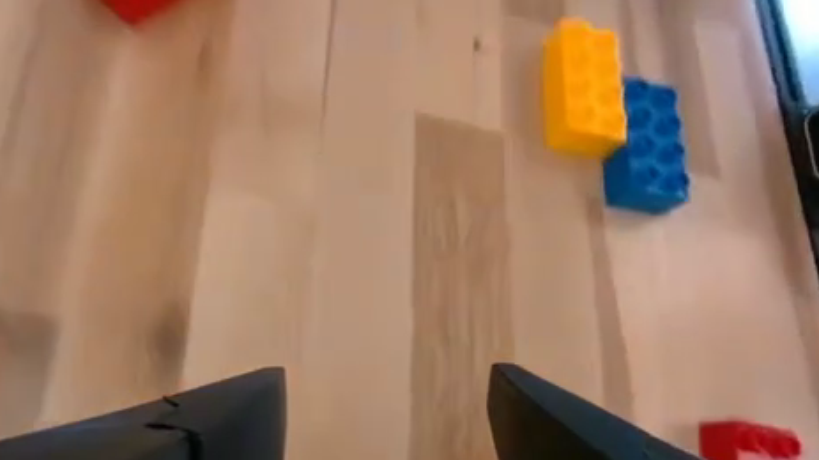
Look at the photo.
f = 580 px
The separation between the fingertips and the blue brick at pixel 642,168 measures 22cm.
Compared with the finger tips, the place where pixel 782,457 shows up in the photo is lower.
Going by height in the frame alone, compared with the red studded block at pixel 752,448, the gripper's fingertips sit higher.
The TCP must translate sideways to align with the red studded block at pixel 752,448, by 16cm right.
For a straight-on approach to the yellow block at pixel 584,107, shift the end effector 11cm right and 5cm up.
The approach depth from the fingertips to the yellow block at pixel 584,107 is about 19cm.
